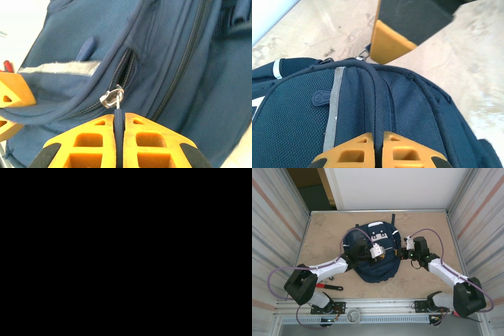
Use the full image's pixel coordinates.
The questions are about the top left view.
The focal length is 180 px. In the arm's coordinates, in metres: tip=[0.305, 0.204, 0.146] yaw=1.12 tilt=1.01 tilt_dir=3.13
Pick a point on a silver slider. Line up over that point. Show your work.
Silver slider: pixel (111, 99)
Where the gripper would land: (190, 131)
Gap right in the image ≈ -0.011 m
Gap up in the image ≈ 0.016 m
Image right, in the arm's axes = (cos(yaw), sin(yaw)) = (cos(1.12), sin(1.12)) = (0.436, 0.900)
Image up, in the arm's axes = (-sin(yaw), cos(yaw)) = (-0.900, 0.436)
Move = gap right · image right + gap up · image up = -0.011 · (0.436, 0.900) + 0.016 · (-0.900, 0.436) = (-0.019, -0.003) m
Target = tip + move = (0.305, 0.204) + (-0.019, -0.003) = (0.286, 0.201) m
Distance to move = √((-0.019)² + (-0.003)²) = 0.019 m
Lined up already (within 0.02 m)? 0.019 < 0.02, so yes
